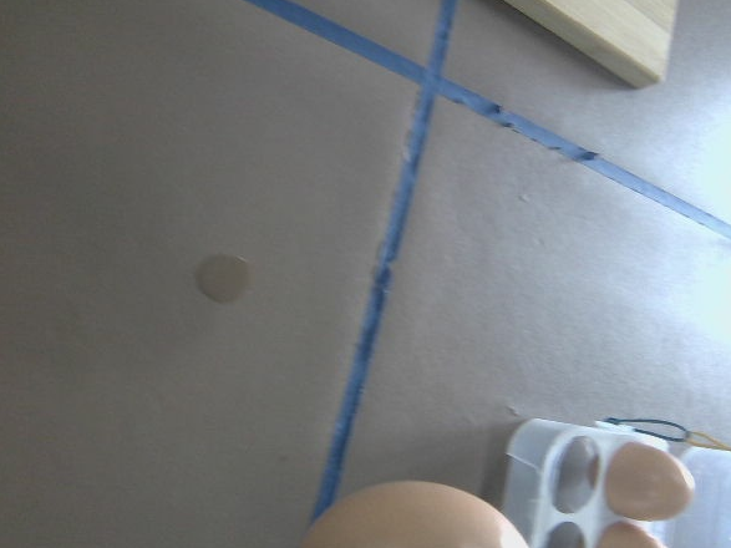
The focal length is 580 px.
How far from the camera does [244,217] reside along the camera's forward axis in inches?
10.38

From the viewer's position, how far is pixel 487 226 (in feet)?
1.089

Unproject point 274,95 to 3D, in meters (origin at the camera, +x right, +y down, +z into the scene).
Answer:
(-0.042, -0.084, 0.272)

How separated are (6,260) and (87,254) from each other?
2.8 cm

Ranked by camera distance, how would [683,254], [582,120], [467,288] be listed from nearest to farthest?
[467,288]
[582,120]
[683,254]

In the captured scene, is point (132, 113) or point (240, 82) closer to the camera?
point (132, 113)

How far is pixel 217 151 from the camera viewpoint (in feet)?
0.849

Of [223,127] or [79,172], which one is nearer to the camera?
[79,172]

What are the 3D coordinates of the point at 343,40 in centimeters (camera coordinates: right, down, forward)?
(-1.1, -11.7, 29.1)

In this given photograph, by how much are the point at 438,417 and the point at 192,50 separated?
0.218 meters

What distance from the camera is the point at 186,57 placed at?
0.253 metres

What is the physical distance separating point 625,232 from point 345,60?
22.5 centimetres

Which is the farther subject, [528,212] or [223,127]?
[528,212]

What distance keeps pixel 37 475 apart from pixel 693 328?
1.384 ft

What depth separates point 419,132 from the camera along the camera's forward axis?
1.020 feet

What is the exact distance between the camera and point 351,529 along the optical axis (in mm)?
143

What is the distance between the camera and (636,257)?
15.58 inches

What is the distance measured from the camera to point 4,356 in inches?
8.56

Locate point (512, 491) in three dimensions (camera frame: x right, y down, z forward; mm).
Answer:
(84, 124, 327)

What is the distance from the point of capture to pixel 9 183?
0.723ft

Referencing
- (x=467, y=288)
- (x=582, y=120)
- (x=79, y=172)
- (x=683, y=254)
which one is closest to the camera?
(x=79, y=172)

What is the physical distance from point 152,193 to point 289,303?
0.252 ft

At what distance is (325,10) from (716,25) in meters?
0.345
